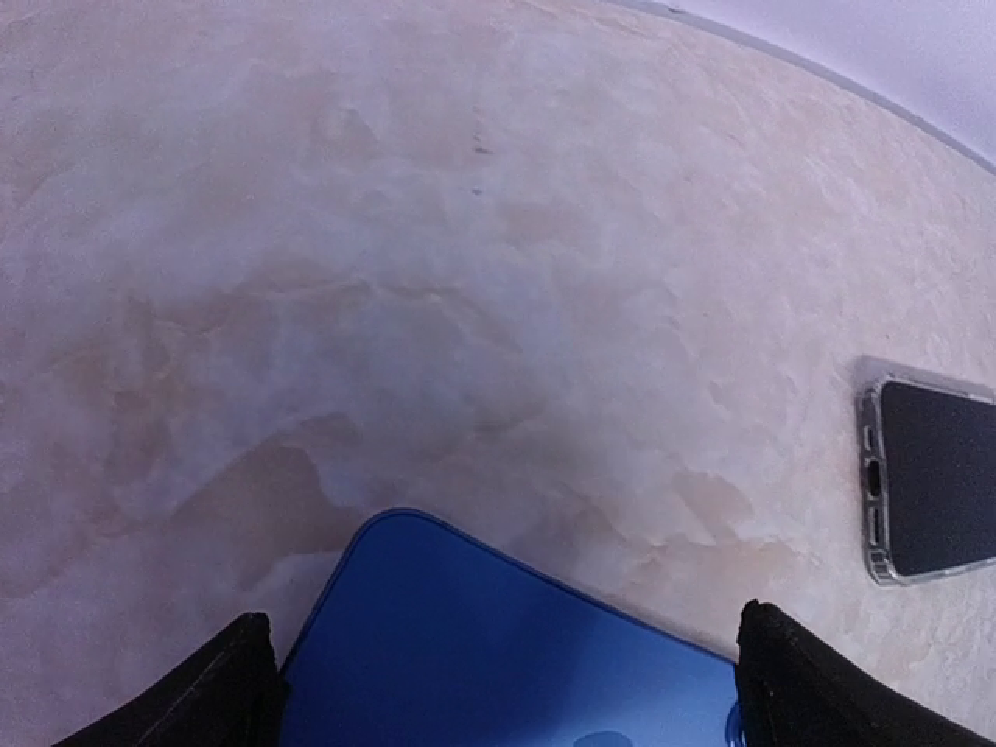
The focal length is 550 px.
> How far is the black-screened phone at pixel <934, 484> from the end of the gripper fingers?
1. 26.1 cm 2. 17.1 cm
2. 17.1 cm
> In its own camera frame, must the tool tip rise or drop to point straight at the blue phone at pixel <498, 655>?
1. up 2. down
2. down
